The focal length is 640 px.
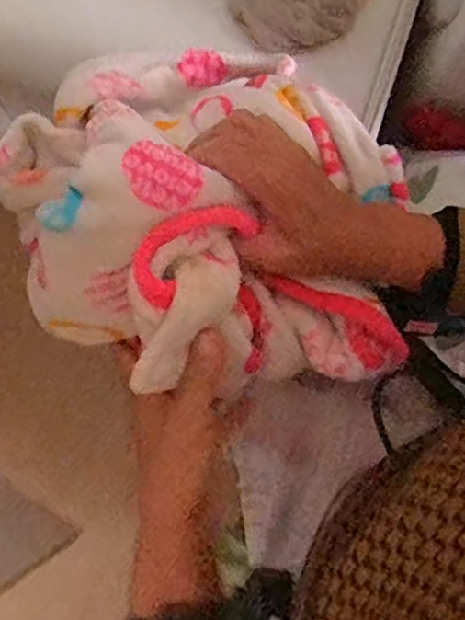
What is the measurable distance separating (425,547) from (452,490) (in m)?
0.03

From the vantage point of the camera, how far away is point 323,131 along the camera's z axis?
1.564ft

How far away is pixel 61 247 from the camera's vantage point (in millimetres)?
408

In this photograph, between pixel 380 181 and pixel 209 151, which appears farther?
pixel 380 181

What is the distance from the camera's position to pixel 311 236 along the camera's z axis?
42.9 centimetres

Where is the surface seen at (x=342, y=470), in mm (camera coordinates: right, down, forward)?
(90, 129, 554)

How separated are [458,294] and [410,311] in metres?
0.04

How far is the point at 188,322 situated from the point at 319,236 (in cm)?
10.7

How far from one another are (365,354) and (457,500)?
0.597 ft

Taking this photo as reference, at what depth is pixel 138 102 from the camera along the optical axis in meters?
0.48

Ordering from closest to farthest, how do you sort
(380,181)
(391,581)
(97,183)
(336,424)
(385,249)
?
(391,581) → (97,183) → (385,249) → (380,181) → (336,424)

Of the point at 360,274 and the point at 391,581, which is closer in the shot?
the point at 391,581

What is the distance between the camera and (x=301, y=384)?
562 millimetres

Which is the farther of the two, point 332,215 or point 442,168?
point 442,168

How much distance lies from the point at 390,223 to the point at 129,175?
0.18m

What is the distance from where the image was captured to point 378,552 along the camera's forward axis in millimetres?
316

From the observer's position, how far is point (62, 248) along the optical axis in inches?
16.08

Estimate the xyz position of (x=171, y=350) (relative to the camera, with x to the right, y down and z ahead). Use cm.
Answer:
(-3.9, 2.3, 40.7)

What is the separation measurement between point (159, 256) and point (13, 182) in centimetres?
15.5

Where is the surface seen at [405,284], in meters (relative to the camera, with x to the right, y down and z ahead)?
(0.119, -0.020, 0.442)

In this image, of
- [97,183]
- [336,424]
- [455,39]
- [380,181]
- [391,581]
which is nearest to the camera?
[391,581]

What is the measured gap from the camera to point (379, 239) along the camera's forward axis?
431 mm

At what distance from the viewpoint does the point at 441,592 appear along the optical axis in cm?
28.1
